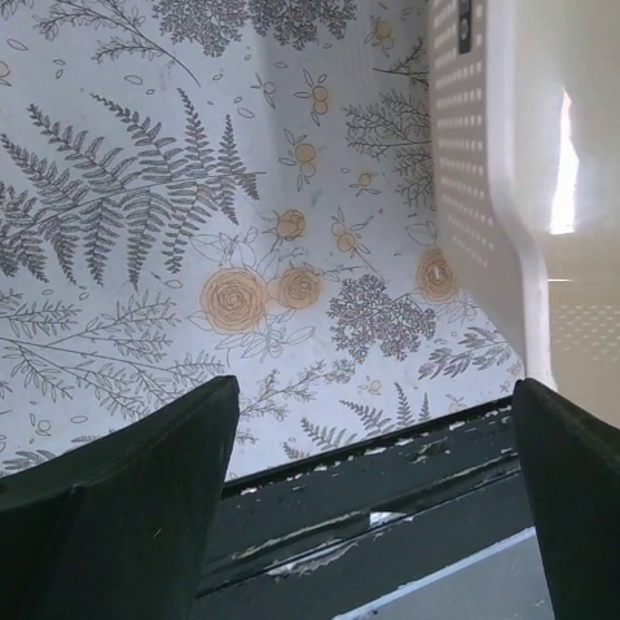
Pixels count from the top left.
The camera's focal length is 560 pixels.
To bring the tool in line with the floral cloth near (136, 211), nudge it left.
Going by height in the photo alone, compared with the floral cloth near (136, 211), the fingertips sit lower.
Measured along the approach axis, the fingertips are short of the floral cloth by 154 millimeters.
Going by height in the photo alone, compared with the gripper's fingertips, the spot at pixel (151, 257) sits higher.
